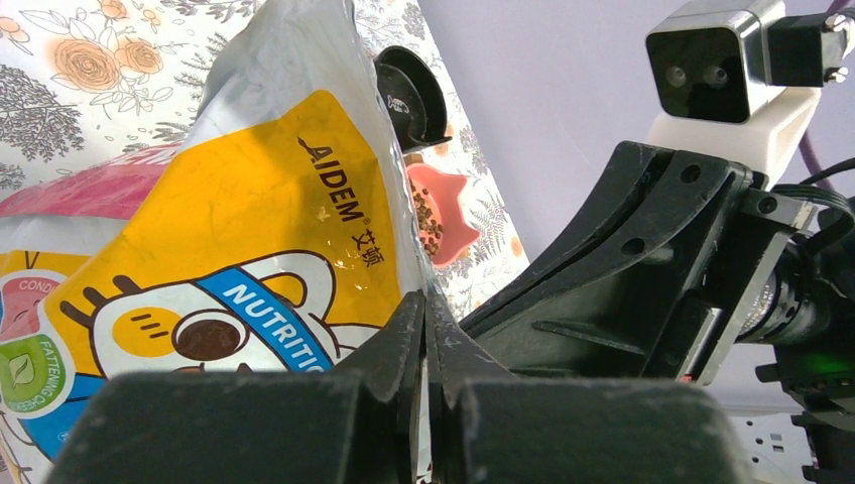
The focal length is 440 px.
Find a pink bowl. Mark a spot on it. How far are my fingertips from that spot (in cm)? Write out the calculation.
Where the fingertips would meet: pixel (423, 301), depth ≈ 14.9 cm
Pink bowl: pixel (444, 186), depth ≈ 55.6 cm
Ahead = object depth - fingertip depth = 55.6 - 14.9 = 40.7 cm
Right of the fingertips ≈ 2.1 cm
Down from the fingertips ≈ -9.6 cm
Distance = sqrt(ahead^2 + right^2 + down^2) = sqrt(40.7^2 + 2.1^2 + (-9.6)^2) = 41.9 cm
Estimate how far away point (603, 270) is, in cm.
15.4
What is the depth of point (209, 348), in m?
0.162
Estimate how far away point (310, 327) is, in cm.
17.0
